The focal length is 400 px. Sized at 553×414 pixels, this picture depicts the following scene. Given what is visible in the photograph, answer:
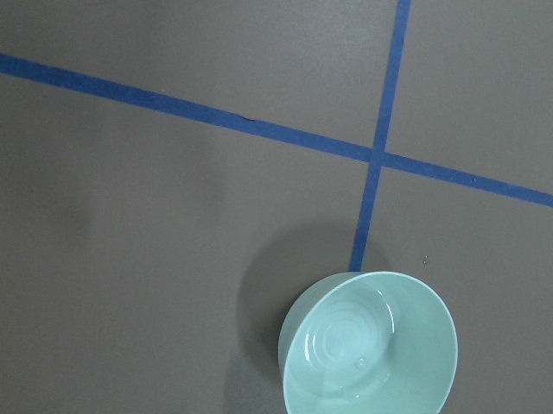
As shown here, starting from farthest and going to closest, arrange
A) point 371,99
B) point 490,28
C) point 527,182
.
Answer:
point 527,182
point 490,28
point 371,99

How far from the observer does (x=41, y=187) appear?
22.7 centimetres

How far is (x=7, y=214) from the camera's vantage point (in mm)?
223

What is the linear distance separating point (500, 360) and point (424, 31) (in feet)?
0.893

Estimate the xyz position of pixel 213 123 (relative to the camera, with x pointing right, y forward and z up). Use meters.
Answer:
(-0.039, 0.251, 0.053)

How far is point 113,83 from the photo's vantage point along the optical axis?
23.3 cm

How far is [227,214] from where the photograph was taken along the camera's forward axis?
25.9 cm

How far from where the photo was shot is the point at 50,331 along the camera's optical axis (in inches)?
9.23

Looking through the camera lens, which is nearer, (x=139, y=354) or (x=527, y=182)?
(x=139, y=354)

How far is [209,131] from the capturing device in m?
0.251

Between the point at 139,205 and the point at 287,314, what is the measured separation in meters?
0.122

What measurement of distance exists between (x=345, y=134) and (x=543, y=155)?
0.181 meters

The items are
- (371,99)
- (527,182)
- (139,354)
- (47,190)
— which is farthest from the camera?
(527,182)

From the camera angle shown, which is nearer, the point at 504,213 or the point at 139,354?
the point at 139,354

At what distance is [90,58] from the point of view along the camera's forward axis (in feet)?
0.751

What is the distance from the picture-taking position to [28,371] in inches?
9.16

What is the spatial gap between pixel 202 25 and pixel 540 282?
1.100 feet

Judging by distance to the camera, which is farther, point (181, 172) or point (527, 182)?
point (527, 182)

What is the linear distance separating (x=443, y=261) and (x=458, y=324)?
55mm

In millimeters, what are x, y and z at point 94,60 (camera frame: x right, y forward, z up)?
(-104, 230, 85)

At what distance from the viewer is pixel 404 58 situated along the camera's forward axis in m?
0.286

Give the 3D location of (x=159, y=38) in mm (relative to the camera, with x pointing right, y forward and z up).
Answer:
(-70, 239, 102)

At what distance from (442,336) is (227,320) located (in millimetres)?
146
